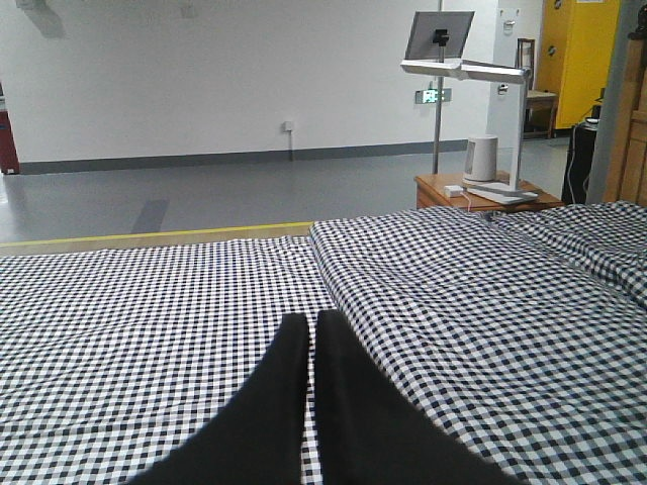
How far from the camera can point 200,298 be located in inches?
45.40

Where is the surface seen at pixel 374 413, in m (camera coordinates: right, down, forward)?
(0.009, 0.029, 0.076)

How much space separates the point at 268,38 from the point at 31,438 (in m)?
3.89

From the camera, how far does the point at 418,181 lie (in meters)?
2.14

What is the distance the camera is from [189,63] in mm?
4144

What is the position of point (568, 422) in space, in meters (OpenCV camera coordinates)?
(0.318, 0.251, 0.631)

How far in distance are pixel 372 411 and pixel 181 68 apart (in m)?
4.41

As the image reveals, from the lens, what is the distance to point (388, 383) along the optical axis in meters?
0.08

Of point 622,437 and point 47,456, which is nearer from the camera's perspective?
point 622,437

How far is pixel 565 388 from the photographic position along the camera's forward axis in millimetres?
698

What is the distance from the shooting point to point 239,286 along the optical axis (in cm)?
120.9

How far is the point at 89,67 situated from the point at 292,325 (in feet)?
14.69

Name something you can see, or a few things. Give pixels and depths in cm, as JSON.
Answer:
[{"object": "white wall", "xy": [202, 72], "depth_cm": 418.7}]

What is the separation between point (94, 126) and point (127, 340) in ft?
11.91

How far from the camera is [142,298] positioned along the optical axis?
1168 millimetres

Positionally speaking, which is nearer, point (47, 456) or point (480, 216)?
point (47, 456)

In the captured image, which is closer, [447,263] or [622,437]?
[622,437]

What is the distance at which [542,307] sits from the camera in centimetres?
89.5
